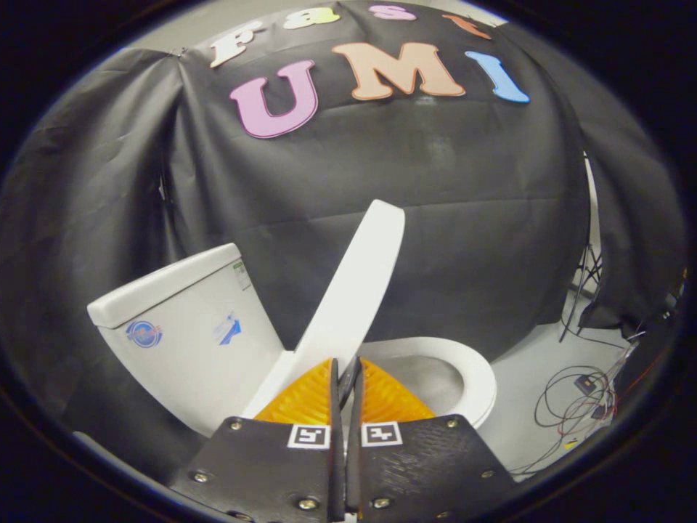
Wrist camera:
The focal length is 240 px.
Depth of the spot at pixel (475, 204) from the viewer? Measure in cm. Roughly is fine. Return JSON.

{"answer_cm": 61}

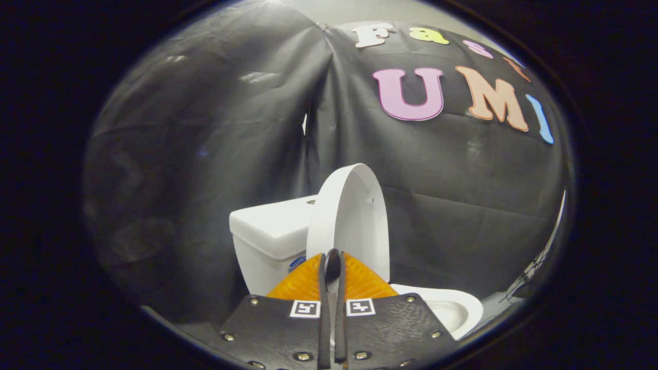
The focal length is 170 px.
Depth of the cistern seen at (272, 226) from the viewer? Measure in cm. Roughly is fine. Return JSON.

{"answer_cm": 18}

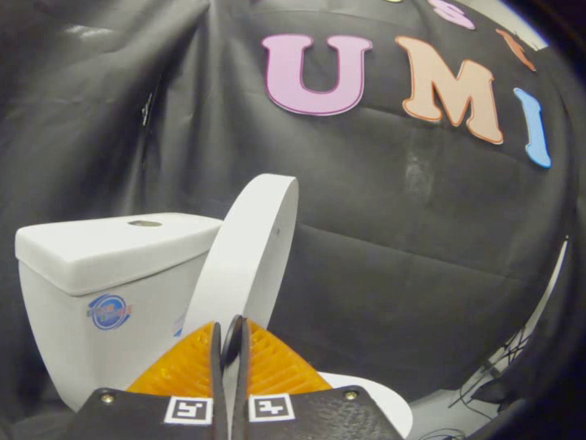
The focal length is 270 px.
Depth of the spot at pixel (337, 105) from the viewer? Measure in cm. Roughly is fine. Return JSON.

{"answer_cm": 70}

